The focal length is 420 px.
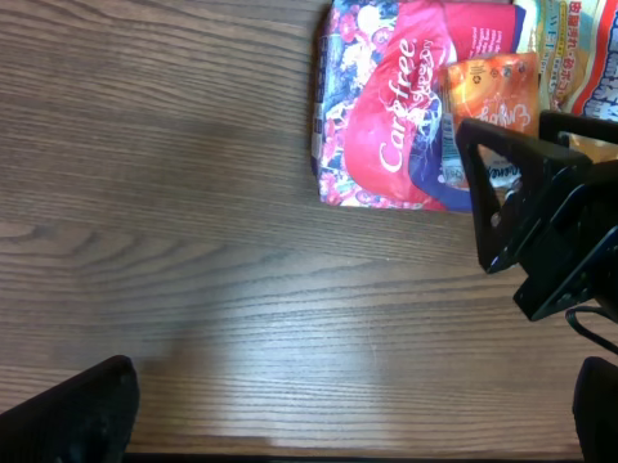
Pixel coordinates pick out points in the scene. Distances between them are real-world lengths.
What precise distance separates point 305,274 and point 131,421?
0.24 metres

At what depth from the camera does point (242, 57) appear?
294 mm

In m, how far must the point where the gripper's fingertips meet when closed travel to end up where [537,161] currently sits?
0.12

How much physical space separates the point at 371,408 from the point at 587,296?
25.9 cm

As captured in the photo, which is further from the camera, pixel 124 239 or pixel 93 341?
pixel 93 341

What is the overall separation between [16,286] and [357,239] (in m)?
0.26

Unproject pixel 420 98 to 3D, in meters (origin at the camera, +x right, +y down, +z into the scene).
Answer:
(0.067, -0.080, 0.245)

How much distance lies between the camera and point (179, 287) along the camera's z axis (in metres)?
0.34

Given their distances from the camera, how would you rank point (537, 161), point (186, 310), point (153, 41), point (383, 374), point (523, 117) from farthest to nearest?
1. point (383, 374)
2. point (186, 310)
3. point (153, 41)
4. point (523, 117)
5. point (537, 161)

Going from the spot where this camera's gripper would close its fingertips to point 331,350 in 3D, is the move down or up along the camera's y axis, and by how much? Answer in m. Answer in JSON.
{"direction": "down", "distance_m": 0.069}

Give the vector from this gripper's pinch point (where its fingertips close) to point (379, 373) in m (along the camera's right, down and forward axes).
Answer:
(0.055, 0.094, 0.277)

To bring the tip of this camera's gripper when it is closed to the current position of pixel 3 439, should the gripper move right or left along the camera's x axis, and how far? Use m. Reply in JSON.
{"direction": "left", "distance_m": 0.055}

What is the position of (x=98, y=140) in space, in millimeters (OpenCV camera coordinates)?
(-146, -64, 307)

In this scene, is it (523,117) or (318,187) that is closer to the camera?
(523,117)

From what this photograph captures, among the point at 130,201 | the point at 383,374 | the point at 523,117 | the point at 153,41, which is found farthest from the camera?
the point at 383,374

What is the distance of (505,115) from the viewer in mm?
226

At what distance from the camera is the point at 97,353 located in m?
0.35

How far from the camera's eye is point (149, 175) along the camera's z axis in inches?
12.41

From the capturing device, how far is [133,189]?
1.043 feet

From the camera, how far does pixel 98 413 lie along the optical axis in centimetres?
8.7

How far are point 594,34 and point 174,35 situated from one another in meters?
0.27

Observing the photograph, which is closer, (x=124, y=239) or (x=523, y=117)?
(x=523, y=117)

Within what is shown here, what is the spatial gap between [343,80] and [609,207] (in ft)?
0.53

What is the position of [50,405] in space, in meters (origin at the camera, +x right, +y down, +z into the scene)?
(-0.045, 0.031, 0.077)

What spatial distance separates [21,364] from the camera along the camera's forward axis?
1.166 feet

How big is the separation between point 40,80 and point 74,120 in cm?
3.1

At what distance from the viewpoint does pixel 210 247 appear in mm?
332
